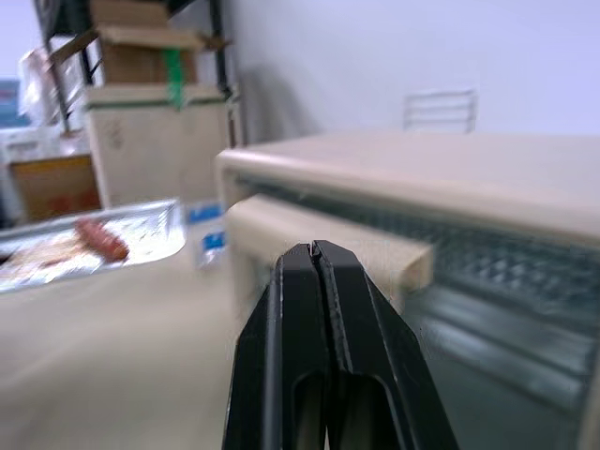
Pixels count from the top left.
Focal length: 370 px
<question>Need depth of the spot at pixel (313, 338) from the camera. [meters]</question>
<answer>The z-distance from the camera to the spot at pixel (313, 338) is 0.061 m.</answer>
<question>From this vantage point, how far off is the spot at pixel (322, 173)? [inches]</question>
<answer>The spot at pixel (322, 173) appears at a camera distance of 8.4 in.</answer>
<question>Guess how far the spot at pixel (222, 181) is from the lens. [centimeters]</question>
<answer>The distance between the lens and the spot at pixel (222, 181) is 30.1 cm.</answer>
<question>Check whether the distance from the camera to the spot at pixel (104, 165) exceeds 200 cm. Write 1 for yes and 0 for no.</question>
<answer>0</answer>
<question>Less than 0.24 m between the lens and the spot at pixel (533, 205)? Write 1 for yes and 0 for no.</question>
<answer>1</answer>
